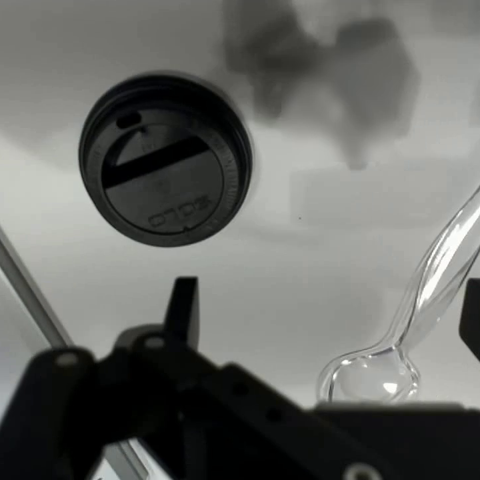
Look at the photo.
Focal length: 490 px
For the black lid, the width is 74 mm.
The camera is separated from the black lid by 205 mm.
